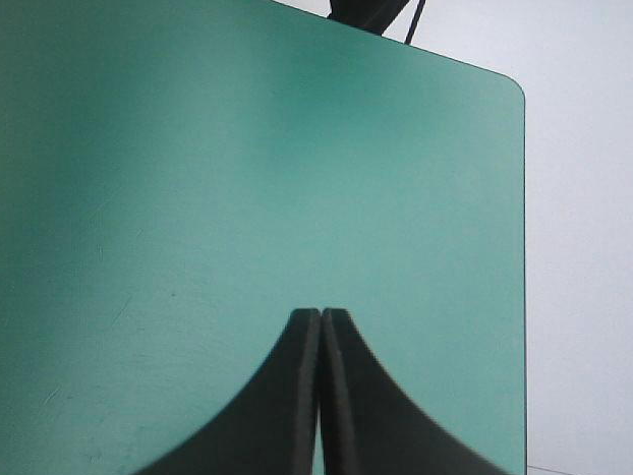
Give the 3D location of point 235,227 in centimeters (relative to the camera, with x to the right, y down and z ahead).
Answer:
(-7.6, -1.0, 47.3)

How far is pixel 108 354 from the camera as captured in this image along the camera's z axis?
0.41 meters

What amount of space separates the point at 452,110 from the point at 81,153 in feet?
1.33

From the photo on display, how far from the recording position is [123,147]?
18.83 inches

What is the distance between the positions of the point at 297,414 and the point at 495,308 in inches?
18.14

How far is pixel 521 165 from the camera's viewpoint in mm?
580

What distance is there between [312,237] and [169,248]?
13.3cm

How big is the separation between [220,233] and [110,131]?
14.8 centimetres

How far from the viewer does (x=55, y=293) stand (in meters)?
0.41

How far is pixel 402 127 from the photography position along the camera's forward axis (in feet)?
1.85

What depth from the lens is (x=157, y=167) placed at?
1.571ft

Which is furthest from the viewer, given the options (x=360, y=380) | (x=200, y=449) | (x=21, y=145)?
(x=21, y=145)

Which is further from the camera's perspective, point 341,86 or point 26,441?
point 341,86

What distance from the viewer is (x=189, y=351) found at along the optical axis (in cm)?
42.1

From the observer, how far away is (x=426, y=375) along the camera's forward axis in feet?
1.50

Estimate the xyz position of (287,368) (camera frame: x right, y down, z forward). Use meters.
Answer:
(-0.005, 0.023, 0.091)

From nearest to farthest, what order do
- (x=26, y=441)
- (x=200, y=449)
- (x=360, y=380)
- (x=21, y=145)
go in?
1. (x=200, y=449)
2. (x=360, y=380)
3. (x=26, y=441)
4. (x=21, y=145)

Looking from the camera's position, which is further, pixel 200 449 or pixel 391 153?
pixel 391 153

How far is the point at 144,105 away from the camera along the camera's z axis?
50.1 cm

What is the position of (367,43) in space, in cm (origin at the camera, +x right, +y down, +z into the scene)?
(6.3, -23.7, 60.3)

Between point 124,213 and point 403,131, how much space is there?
12.09 inches

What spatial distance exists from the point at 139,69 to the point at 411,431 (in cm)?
52.6

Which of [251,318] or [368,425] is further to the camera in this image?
[251,318]
